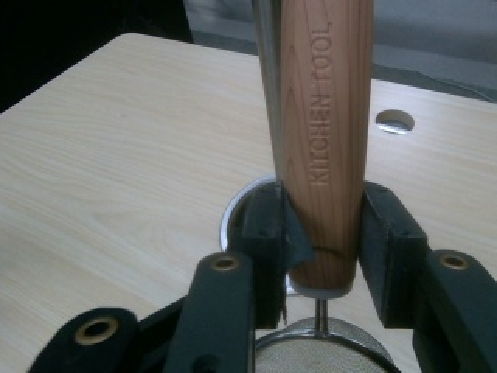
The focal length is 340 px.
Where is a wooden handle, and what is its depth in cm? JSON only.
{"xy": [325, 25], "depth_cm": 8.0}
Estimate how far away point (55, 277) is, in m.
0.331
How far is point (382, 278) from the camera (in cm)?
7.9
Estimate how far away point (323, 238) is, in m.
0.095
